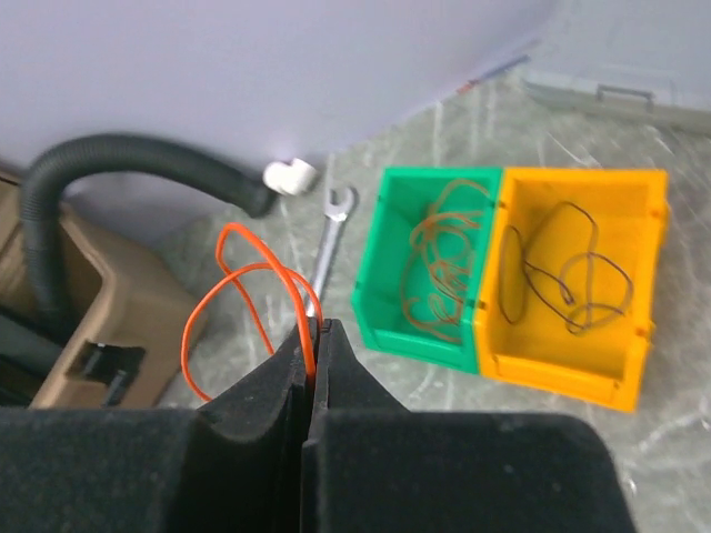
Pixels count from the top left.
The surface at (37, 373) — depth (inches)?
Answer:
Somewhere near 25.9 in.
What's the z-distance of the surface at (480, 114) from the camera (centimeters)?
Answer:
54.0 cm, roughly.
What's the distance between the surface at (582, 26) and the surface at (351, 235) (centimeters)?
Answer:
roughly 31.6 cm
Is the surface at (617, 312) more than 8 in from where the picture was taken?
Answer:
yes
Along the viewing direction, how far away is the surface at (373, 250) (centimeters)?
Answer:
Roughly 47.2 cm from the viewpoint.
